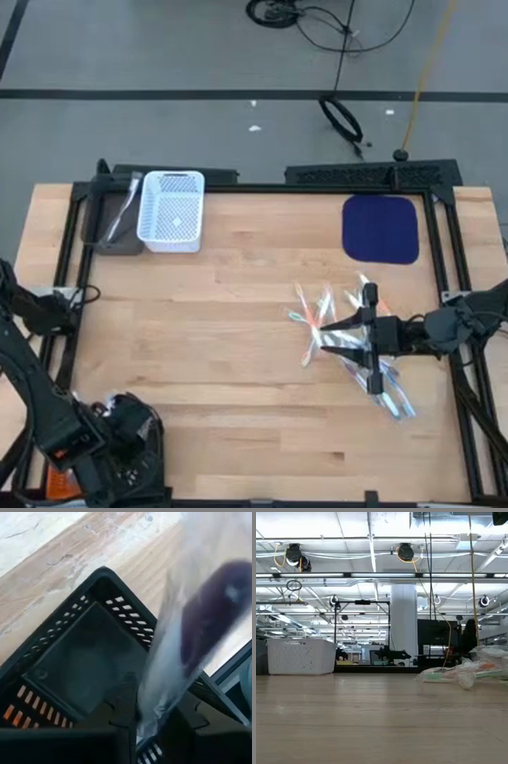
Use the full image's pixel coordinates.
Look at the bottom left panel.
> fingertips to the black basket at pixel (71,663) under 18 cm? Write 1 for yes and 0 for no.
1
